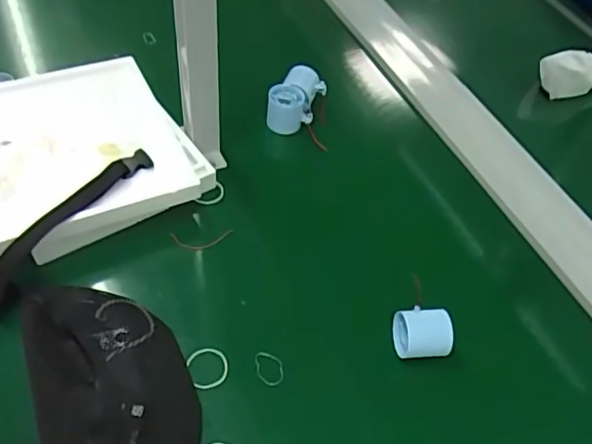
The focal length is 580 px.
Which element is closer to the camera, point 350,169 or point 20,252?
point 20,252

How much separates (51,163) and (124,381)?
31.5 centimetres

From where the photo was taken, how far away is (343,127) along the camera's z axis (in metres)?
1.303

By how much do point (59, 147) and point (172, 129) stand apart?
5.52 inches

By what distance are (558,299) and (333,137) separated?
74.7 centimetres

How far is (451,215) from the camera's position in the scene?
1.451m

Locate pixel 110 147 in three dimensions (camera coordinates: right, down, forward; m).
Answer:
(-0.233, -0.091, 0.724)

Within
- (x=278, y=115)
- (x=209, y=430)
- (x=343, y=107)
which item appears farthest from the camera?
(x=343, y=107)

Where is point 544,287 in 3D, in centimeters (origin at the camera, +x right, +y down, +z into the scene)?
(64.9, 17.5, 150.5)

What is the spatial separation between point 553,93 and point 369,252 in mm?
569

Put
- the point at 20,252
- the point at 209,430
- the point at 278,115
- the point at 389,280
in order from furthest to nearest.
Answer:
the point at 389,280 > the point at 278,115 > the point at 20,252 > the point at 209,430

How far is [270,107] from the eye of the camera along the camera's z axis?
896 millimetres

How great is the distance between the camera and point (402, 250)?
1471 mm

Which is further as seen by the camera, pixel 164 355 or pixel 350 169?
pixel 350 169

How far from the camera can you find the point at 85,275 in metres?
0.722

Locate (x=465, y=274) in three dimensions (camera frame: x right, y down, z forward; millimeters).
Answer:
(450, 144, 1531)

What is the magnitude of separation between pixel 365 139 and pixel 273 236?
1.006 feet

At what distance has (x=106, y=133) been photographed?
28.61 inches

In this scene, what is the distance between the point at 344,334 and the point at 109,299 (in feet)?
3.100

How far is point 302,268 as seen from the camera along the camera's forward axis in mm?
1409

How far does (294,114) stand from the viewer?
89.5cm

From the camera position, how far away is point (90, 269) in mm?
725

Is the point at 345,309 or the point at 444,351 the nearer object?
the point at 444,351
